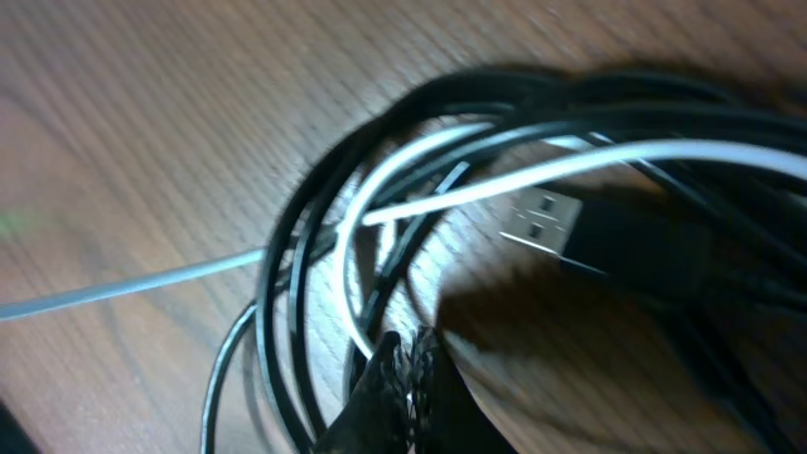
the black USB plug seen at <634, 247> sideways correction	right 43mm
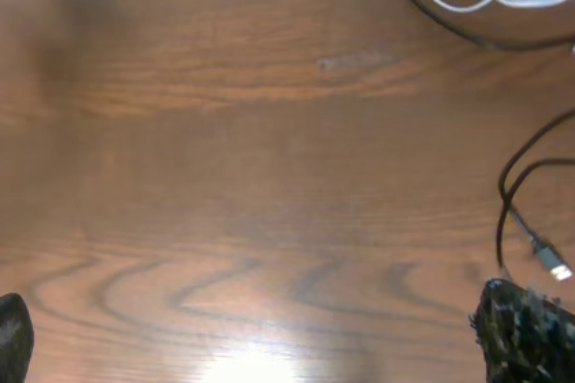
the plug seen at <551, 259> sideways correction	right 293mm
